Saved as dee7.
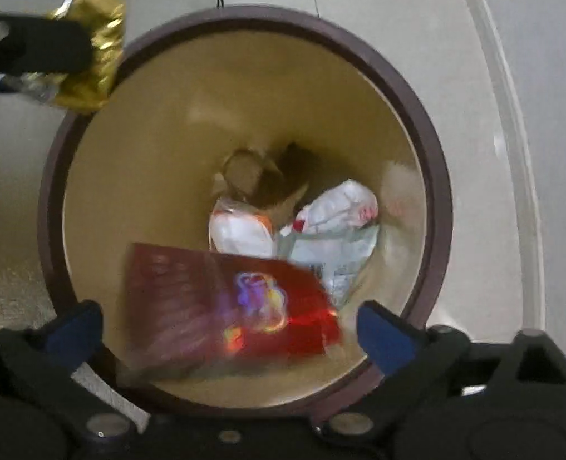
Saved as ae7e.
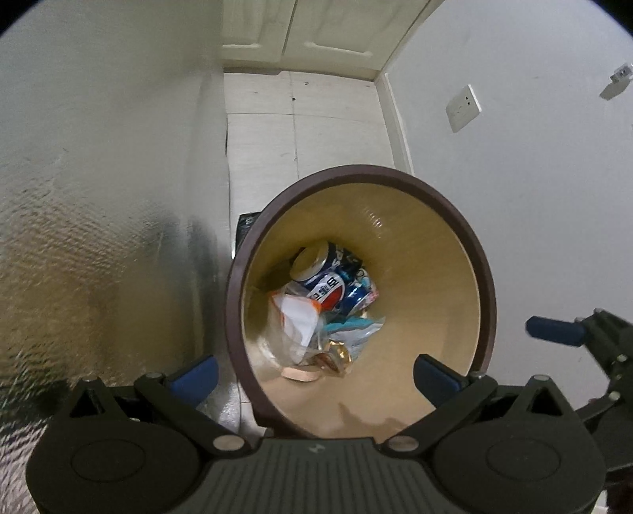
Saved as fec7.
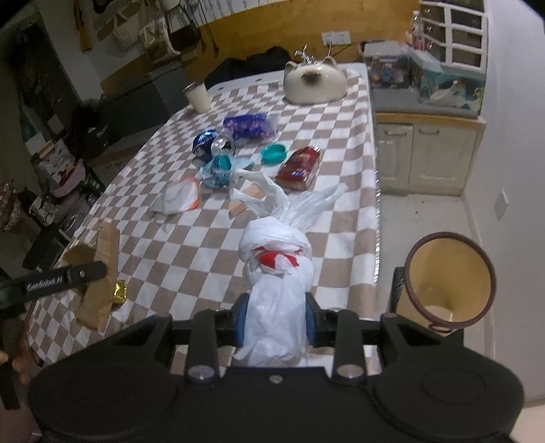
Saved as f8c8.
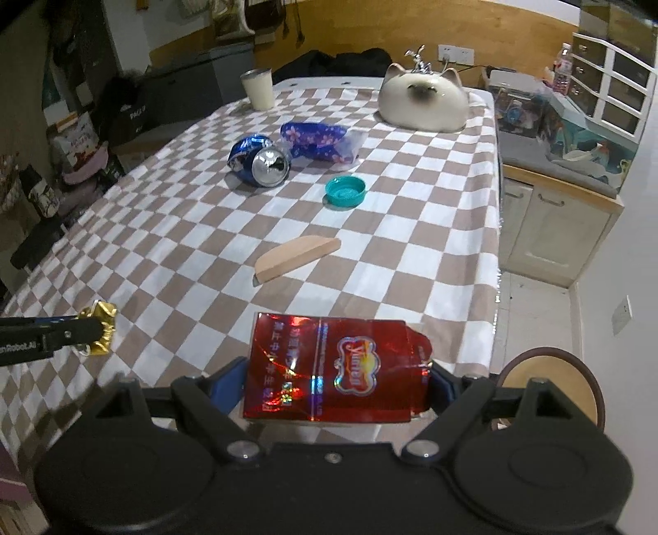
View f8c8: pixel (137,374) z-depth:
0.236 metres
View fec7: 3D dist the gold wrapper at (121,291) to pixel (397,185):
1.307 metres
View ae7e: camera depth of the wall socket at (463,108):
0.512 metres
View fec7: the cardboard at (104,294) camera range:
0.190 metres
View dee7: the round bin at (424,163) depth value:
0.196 metres
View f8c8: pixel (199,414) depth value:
0.065 metres
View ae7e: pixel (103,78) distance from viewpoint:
0.093 metres
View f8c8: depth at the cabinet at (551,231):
0.922 metres
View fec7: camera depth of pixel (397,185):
1.232 metres
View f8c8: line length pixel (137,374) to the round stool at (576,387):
0.673 metres
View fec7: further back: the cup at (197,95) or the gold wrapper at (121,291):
the cup
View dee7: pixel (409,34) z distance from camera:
0.690 metres
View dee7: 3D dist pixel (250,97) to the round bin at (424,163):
0.173 metres
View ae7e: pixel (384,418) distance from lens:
0.269 metres
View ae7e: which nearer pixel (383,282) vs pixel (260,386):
pixel (260,386)
